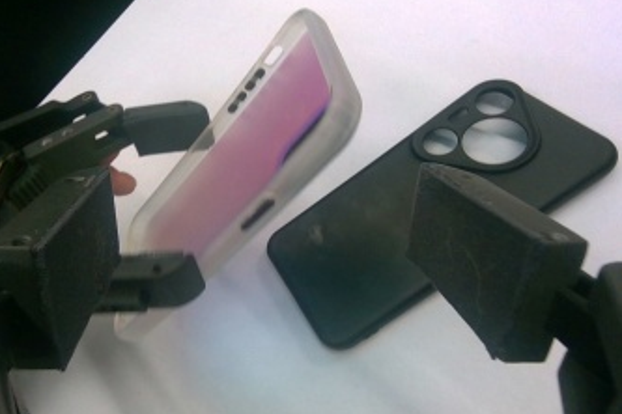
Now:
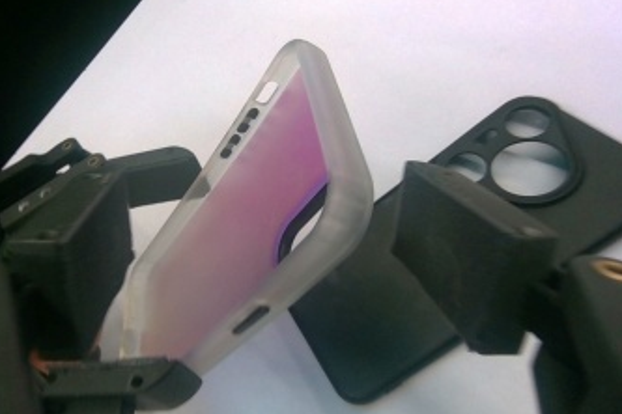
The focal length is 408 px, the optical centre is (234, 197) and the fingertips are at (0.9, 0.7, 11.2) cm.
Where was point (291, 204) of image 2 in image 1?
[294, 130]
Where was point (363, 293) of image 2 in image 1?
[345, 251]
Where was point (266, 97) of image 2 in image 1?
[272, 60]
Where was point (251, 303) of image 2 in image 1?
[259, 199]
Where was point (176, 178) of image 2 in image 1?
[186, 128]
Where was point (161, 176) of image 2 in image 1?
[173, 126]
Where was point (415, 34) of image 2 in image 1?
[397, 26]
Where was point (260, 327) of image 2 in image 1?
[265, 222]
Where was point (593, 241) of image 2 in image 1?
[548, 201]
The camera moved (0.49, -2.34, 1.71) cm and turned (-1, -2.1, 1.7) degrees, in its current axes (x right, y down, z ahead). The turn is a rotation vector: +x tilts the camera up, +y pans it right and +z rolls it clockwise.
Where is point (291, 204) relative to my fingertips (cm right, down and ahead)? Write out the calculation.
In image 1: (294, 130)
Lens distortion: small
Without the rotation = (294, 130) rotated by (1, 2.1, -1.7) degrees = (307, 120)
Parallax in y = 120 - 204 = -84 px
Pixels from centre = 120 - 197 = -77 px
Depth = (focal length × move down - pixels from centre × move ahead) / parallax = (408 × (-2.34) - (-77) × 1.71) / (-84) = (-954.72 - (-131.67)) / (-84) = -823.05 / (-84) = 9.8 cm
Right of the camera = (x - centre x) × depth / focal length = (291 - 234) × 9.8 / 408 = 1.4 cm
Down from the camera = (y - centre y) × depth / focal length = (204 - 197) × 9.8 / 408 = 0.2 cm
Offset = (right, down, depth) - fingertips = (1.4, 0.2, 9.8) - (0.9, 0.7, 11.2) = (0.5, -0.5, -1.4) cm
Between the fingers? yes
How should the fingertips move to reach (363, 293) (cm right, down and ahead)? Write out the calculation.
In image 1: (345, 251)
Lens distortion: small
Without the rotation = (345, 251) rotated by (1, 2.1, -1.7) degrees = (362, 241)
Parallax in y = 241 - 293 = -52 px
Pixels from centre = 241 - 197 = 44 px
Depth = (focal length × move down - pixels from centre × move ahead) / parallax = (408 × (-2.34) - 44 × 1.71) / (-52) = (-954.72 - 75.24) / (-52) = -1029.96 / (-52) = 19.8 cm
Right of the camera = (x - centre x) × depth / focal length = (363 - 234) × 19.8 / 408 = 6.3 cm
Down from the camera = (y - centre y) × depth / focal length = (293 - 197) × 19.8 / 408 = 4.7 cm
Offset = (right, down, depth) - fingertips = (6.3, 4.7, 19.8) - (0.9, 0.7, 11.2) = (5.4, 4.0, 8.6) cm
Between the fingers? no
